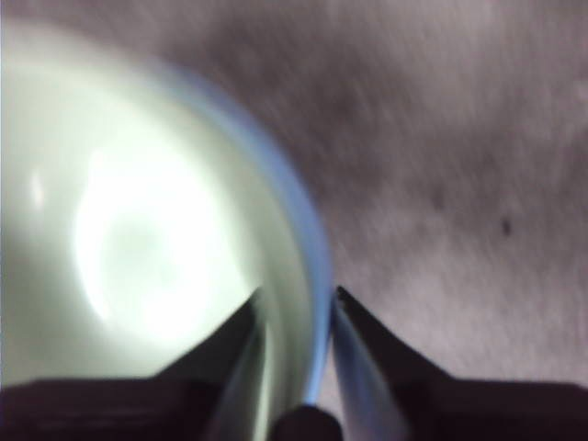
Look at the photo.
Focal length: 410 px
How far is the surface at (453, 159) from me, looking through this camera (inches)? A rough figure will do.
6
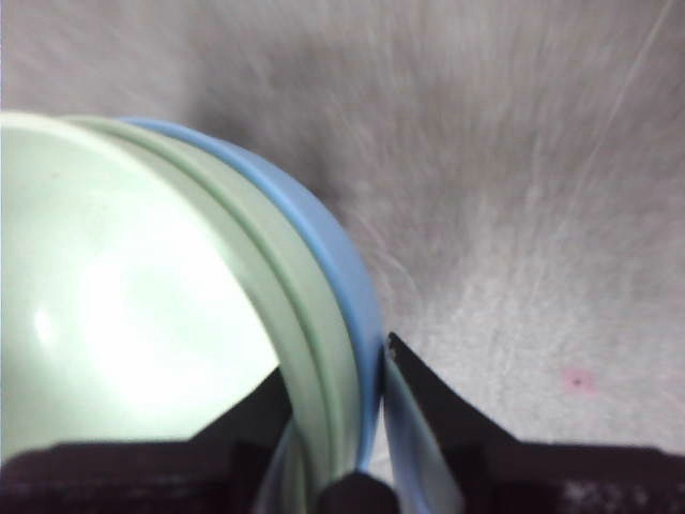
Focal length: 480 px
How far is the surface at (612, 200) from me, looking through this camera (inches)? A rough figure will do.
7
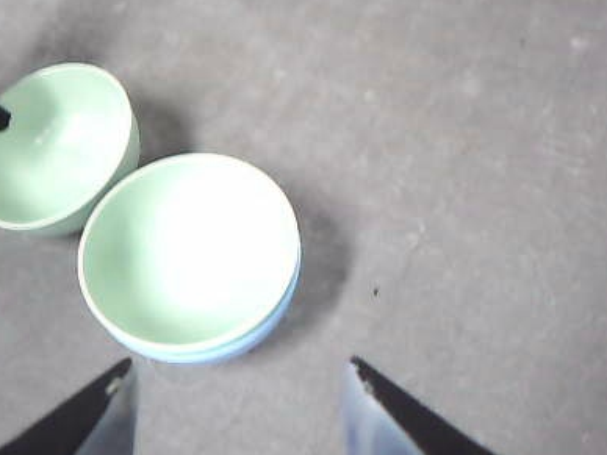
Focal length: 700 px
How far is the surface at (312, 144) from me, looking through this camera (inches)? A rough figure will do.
21
